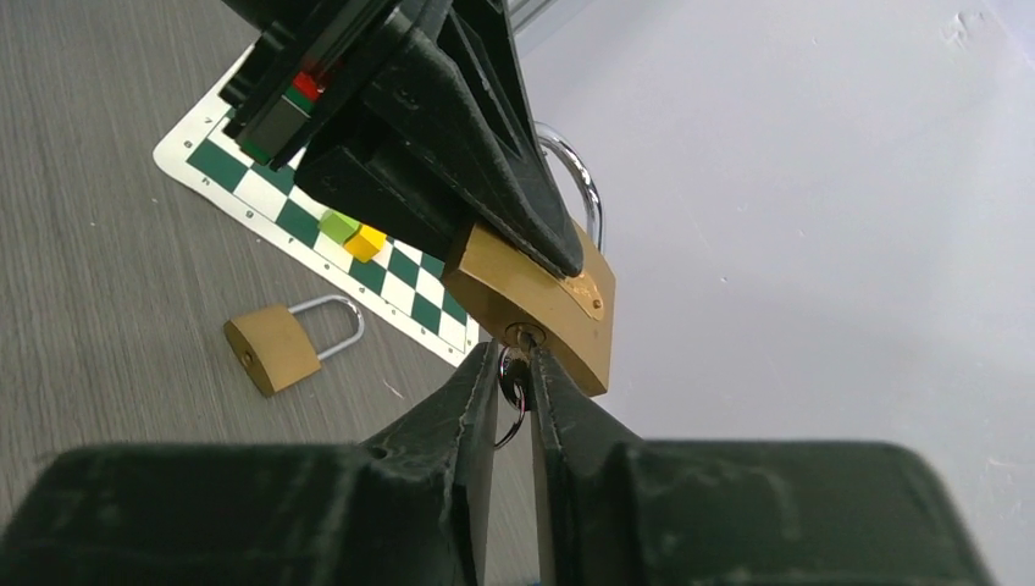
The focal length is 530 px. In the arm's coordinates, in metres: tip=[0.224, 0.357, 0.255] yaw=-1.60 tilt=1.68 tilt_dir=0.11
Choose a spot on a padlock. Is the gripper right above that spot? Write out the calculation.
Padlock: at (275, 350)
Spot straight below the gripper: (128, 575)
Offset right in the picture ≈ 0.010 m
Offset up in the picture ≈ 0.142 m
Picture right, in the arm's axes = (cos(yaw), sin(yaw)) = (cos(-1.60), sin(-1.60)) = (-0.029, -1.000)
Picture up, in the arm's axes = (-sin(yaw), cos(yaw)) = (1.000, -0.029)
Move = offset right · picture right + offset up · picture up = 0.010 · (-0.029, -1.000) + 0.142 · (1.000, -0.029) = (0.142, -0.014) m
New position = tip + move = (0.224, 0.357) + (0.142, -0.014) = (0.366, 0.343) m
Length of the move = √(0.142² + (-0.014)²) = 0.143 m
Lined up (within 0.02 m)? 0.143 ≥ 0.02, so no
